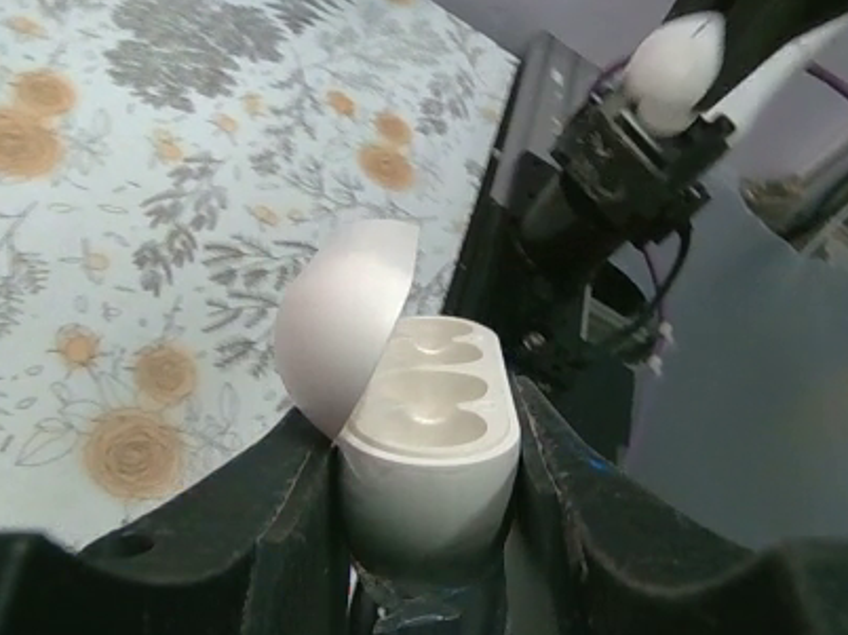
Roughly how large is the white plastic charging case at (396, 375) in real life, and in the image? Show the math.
Physical size ≈ 4.7 cm
Edges: (338, 234), (474, 564)
Size in the image = √((474 - 338)² + (564 - 234)²) = 357 px
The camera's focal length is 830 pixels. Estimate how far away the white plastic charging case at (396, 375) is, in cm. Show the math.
Distance from the camera = focal length · physical size / size in the image = 830 · 4.7 / 357 = 10.9 cm
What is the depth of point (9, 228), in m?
0.371
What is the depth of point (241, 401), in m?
0.380
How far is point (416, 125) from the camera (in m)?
0.579
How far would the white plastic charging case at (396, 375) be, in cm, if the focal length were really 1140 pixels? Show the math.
Distance from the camera = focal length · physical size / size in the image = 1140 · 4.7 / 357 = 15.0 cm
